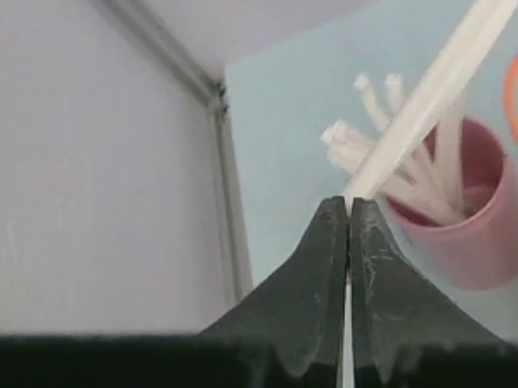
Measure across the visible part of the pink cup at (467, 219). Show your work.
True size ~ 10.6 cm
Edges: (428, 259), (514, 173)
Size in pixels = sqrt((514 - 428)**2 + (259 - 173)**2) = 122 px
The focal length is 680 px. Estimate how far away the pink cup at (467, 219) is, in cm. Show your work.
Distance from the camera = focal length * true size / size in pixels = 680 * 10.6 / 122 = 59.1 cm
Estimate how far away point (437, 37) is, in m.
0.81
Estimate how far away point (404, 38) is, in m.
0.82
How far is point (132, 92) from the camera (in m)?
0.74
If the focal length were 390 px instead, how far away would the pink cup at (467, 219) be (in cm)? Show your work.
Distance from the camera = focal length * true size / size in pixels = 390 * 10.6 / 122 = 33.9 cm
